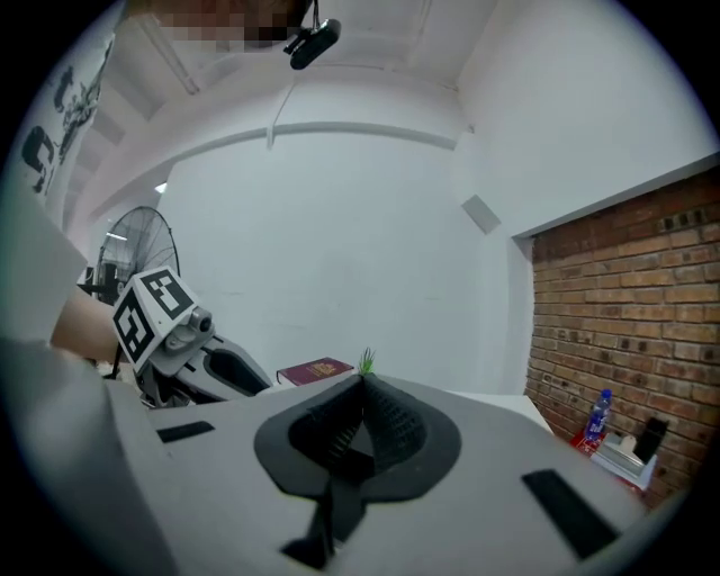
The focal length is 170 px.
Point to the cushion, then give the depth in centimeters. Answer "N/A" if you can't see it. N/A
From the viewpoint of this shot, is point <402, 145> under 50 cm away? no
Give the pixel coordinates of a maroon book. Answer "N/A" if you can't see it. <316, 369>
